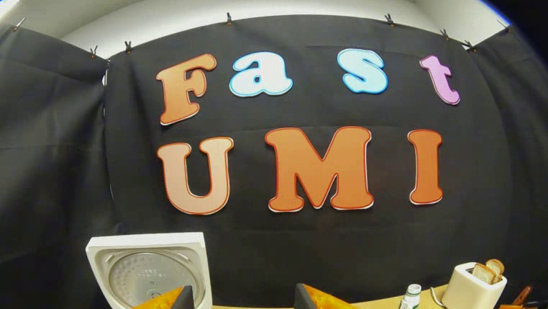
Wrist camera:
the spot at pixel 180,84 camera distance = 883 mm
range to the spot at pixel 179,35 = 946 mm
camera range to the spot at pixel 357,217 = 710 mm
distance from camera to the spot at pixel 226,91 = 850 mm
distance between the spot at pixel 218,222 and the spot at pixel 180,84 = 663 mm
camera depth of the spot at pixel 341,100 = 783 mm
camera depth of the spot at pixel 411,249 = 661 mm
